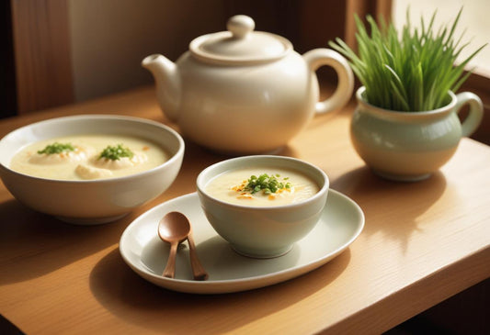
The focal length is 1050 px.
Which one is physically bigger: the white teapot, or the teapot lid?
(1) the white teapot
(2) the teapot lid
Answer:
1
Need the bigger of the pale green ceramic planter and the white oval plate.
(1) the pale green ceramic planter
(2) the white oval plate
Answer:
2
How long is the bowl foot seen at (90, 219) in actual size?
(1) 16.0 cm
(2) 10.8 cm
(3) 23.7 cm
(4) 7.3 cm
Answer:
4
